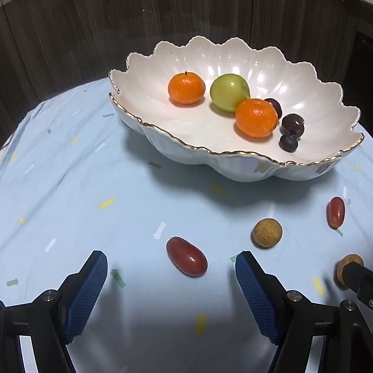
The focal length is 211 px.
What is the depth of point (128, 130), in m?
0.238
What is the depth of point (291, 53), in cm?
44.7
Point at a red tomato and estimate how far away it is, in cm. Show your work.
Pixel: (186, 256)
Edge pixels: (168, 239), (204, 274)
Apparent span = sqrt((204 - 168)^2 + (274 - 239)^2) = 50 px
True span ≈ 3.5 cm
Distance from the camera = focal length * true span / apparent span = 211 * 3.5 / 50 = 14.8 cm
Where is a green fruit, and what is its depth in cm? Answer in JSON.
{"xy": [228, 91], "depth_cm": 20.8}
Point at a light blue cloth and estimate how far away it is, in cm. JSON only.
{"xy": [70, 205], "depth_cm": 18.0}
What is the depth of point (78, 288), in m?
0.077
